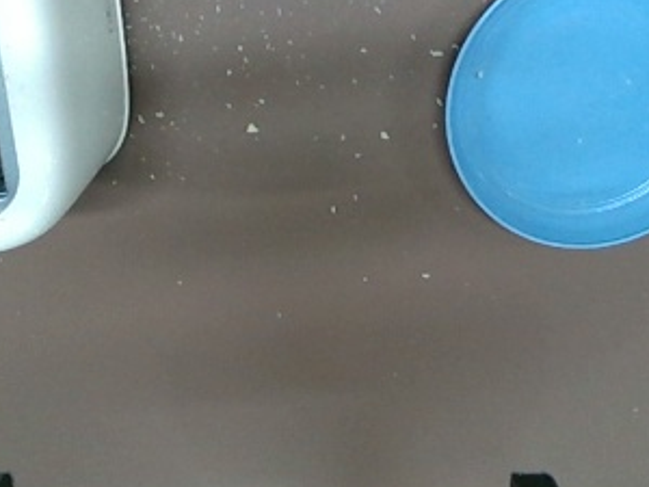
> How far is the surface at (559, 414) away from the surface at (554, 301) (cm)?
9.9
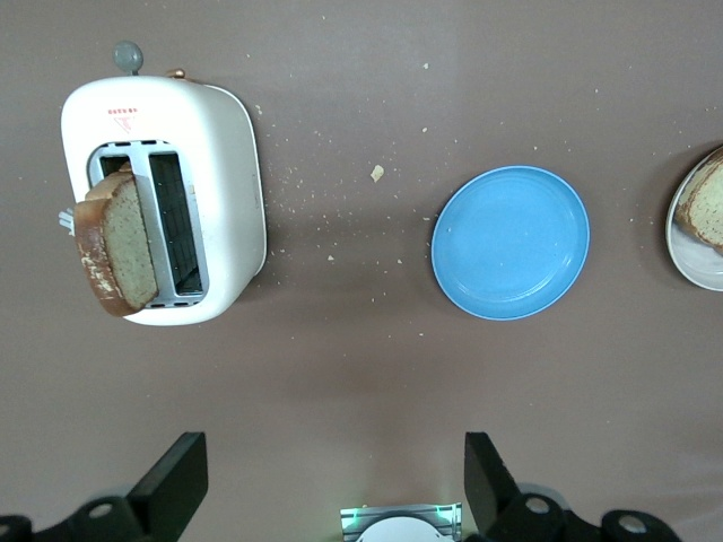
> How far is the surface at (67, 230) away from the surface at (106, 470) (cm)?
37.7
